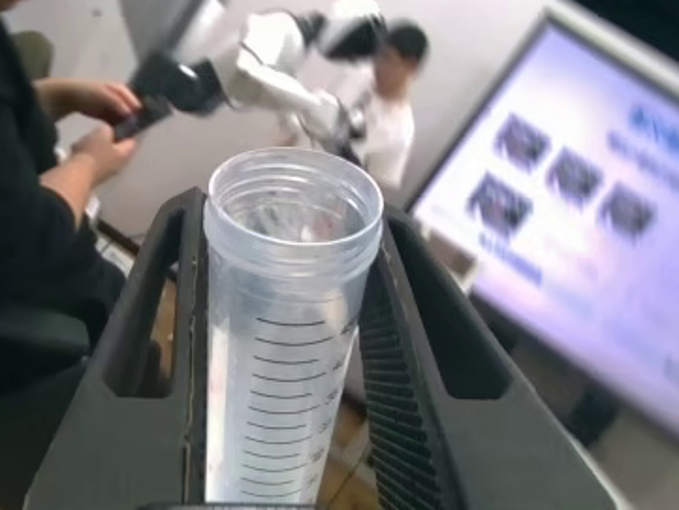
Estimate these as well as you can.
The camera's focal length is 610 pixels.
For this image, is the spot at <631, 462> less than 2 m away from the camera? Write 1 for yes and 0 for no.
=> 0
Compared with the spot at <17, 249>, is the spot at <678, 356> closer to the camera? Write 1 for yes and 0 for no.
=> 0
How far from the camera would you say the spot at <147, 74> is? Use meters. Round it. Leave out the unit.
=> 1.8
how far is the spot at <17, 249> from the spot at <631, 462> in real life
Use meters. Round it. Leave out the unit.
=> 3.2
